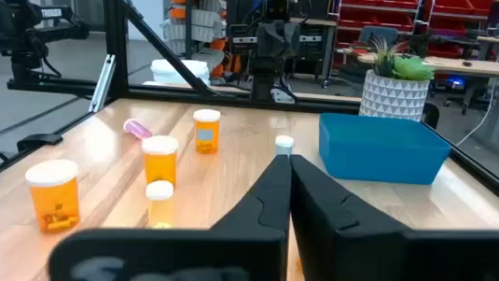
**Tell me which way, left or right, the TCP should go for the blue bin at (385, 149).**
right

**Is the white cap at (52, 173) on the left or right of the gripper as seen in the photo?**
left

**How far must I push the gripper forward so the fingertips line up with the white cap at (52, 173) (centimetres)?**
16.9 cm

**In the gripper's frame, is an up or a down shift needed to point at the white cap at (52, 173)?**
down

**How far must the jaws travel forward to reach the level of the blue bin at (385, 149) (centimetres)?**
30.1 cm

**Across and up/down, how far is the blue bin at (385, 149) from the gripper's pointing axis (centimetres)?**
right by 17.6 cm; down by 14.8 cm

